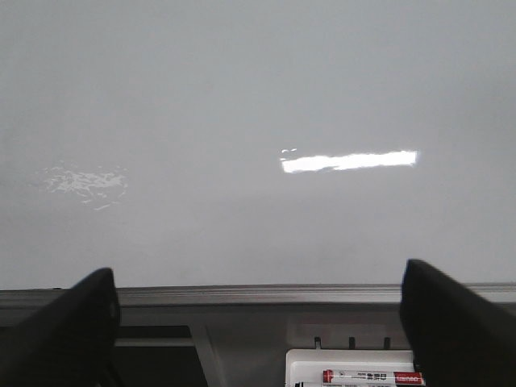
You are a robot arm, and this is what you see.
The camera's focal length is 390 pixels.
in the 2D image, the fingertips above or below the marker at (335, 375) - above
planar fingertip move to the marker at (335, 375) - 88 mm to the right and 291 mm down
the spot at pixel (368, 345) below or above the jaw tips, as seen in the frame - below
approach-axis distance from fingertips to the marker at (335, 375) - 248 mm
